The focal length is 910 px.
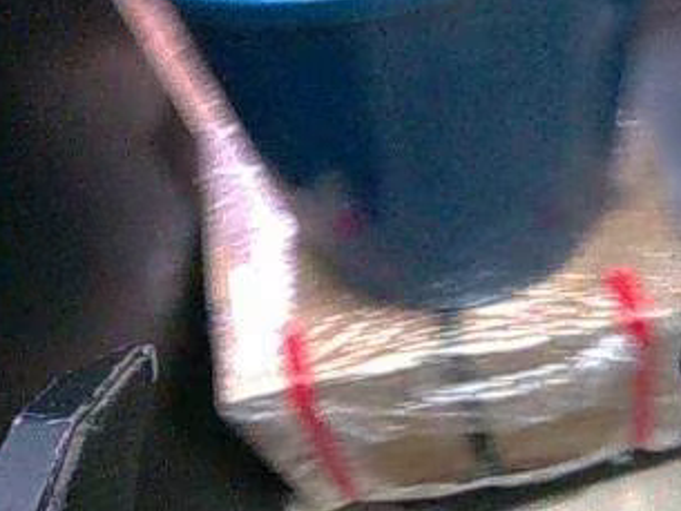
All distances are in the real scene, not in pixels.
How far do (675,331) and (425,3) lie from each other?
13.26 inches

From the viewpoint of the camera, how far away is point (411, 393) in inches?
24.77

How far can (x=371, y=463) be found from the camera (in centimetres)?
69.8

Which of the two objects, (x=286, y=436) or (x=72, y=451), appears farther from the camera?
(x=286, y=436)

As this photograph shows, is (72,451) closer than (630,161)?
Yes

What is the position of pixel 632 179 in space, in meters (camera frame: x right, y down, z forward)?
(0.204, -0.052, 0.647)

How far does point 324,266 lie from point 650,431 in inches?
11.34

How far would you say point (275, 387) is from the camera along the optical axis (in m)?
0.622

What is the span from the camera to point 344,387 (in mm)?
620

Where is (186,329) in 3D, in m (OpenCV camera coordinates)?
(-0.109, 0.053, 0.642)

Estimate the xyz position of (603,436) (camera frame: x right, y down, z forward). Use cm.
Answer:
(19.7, 13.7, 69.3)

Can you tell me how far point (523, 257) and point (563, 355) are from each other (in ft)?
0.248

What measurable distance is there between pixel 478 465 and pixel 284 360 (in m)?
0.188

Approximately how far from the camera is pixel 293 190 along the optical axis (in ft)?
1.757

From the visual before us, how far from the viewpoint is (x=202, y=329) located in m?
0.675

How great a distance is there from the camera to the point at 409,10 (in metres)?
0.368

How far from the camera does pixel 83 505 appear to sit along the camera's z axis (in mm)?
85

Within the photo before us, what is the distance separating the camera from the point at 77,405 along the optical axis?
0.093 metres

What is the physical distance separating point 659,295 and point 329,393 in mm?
228

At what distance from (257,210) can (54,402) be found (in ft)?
1.970
